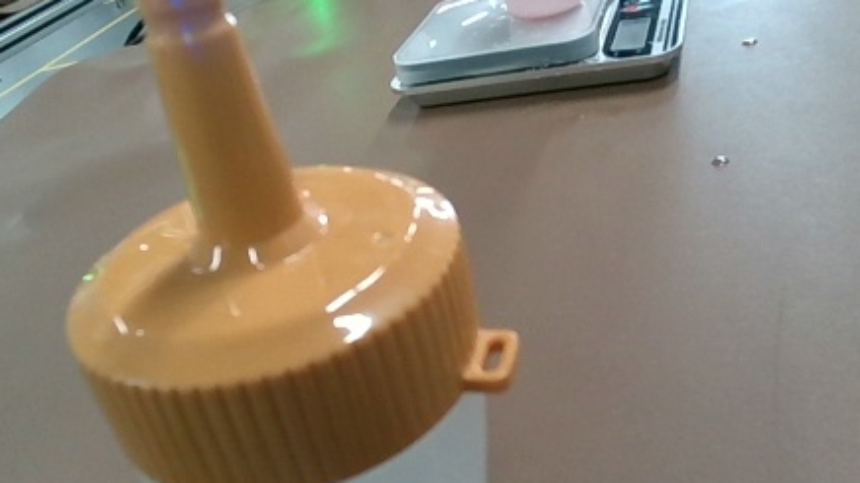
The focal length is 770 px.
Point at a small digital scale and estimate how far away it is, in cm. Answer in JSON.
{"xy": [470, 52], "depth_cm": 52.2}
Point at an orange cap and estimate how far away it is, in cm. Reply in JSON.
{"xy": [277, 332], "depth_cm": 8.0}
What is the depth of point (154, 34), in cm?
8.1
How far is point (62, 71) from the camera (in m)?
0.94
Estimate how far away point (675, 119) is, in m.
0.45
